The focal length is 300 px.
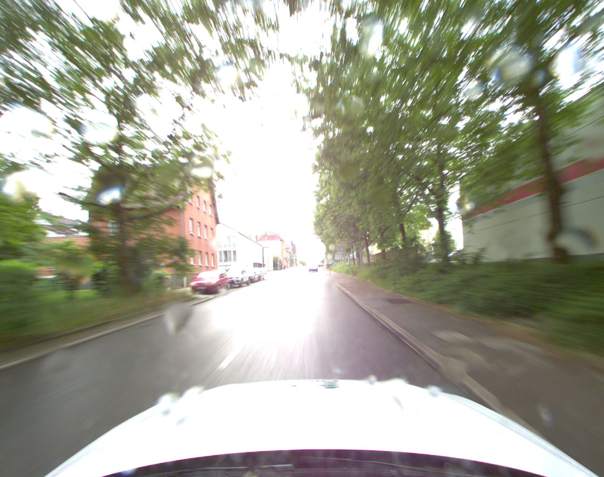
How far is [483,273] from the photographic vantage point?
8.88 metres

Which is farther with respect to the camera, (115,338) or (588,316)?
(115,338)

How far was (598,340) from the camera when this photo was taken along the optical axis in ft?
13.8

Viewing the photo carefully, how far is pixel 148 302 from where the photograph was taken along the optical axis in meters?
10.1

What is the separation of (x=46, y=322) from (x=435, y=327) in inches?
296

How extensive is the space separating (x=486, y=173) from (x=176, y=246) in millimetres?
12110

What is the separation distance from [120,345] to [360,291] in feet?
39.4

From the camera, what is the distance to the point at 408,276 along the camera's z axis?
545 inches

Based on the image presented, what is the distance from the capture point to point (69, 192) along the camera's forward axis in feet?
41.3

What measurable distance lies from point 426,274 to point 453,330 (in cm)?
681

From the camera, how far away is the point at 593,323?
427 cm

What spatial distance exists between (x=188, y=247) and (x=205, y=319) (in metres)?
5.93

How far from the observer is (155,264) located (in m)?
12.7

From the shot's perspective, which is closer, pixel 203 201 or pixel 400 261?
pixel 400 261

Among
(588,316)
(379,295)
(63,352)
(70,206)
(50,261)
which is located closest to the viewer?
(588,316)

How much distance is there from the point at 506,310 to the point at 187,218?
1091 inches

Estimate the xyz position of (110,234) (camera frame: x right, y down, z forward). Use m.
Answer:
(-7.01, -0.09, 11.38)

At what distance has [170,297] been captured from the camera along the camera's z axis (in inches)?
452

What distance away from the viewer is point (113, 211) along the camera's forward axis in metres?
11.0

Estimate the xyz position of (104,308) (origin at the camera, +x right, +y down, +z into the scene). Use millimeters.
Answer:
(-5448, 1937, 8406)

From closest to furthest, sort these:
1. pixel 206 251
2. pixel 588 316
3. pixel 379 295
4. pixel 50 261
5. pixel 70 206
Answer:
pixel 588 316 → pixel 379 295 → pixel 70 206 → pixel 50 261 → pixel 206 251

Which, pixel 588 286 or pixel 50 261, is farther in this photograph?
pixel 50 261

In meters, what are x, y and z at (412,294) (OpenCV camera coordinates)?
(4.27, 2.16, 11.50)
